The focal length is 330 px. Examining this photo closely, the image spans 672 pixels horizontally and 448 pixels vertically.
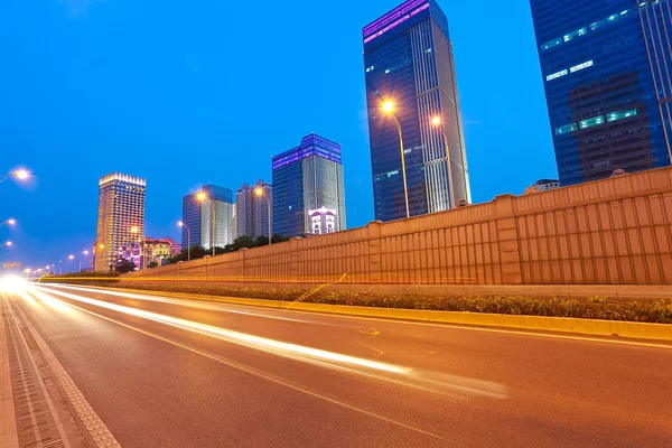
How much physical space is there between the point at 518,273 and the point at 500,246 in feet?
5.47

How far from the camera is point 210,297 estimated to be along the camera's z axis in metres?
27.7

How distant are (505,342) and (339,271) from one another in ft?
66.5

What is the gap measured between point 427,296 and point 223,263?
35140mm

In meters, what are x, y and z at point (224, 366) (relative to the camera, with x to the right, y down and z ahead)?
(-2.29, 2.94, 6.88)

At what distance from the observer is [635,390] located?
16.1 ft

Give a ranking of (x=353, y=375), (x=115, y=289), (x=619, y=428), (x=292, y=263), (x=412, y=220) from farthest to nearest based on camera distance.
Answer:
(x=115, y=289) → (x=292, y=263) → (x=412, y=220) → (x=353, y=375) → (x=619, y=428)

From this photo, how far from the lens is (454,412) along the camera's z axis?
14.1 ft

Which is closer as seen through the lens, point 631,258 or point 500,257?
point 631,258

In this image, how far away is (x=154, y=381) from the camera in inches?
244

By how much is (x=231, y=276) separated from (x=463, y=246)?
1230 inches

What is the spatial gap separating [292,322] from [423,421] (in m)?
9.60

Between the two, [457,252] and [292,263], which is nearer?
[457,252]

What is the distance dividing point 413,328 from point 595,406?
6.50m

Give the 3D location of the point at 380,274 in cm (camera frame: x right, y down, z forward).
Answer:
(328, 378, 2484)

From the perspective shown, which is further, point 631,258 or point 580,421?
point 631,258

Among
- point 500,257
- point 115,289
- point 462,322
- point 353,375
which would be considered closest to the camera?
point 353,375

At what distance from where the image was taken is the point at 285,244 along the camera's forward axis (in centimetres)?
3497

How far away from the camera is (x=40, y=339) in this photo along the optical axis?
37.2 feet

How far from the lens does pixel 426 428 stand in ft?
12.8

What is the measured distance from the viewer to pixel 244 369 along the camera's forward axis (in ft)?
21.9

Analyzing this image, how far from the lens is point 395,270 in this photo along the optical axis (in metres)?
23.9

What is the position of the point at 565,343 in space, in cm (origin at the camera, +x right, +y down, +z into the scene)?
(546, 284, 798)
